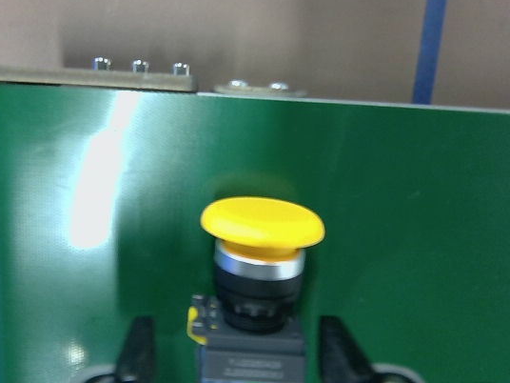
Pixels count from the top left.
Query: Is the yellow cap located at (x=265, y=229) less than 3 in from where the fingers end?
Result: yes
